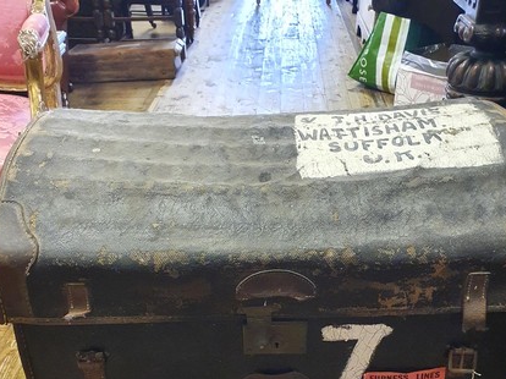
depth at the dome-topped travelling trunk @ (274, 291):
138 centimetres
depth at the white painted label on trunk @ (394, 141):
152 centimetres
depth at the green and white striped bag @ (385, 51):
326 centimetres
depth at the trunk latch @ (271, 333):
144 centimetres
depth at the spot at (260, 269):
137 centimetres
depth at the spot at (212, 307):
140 centimetres
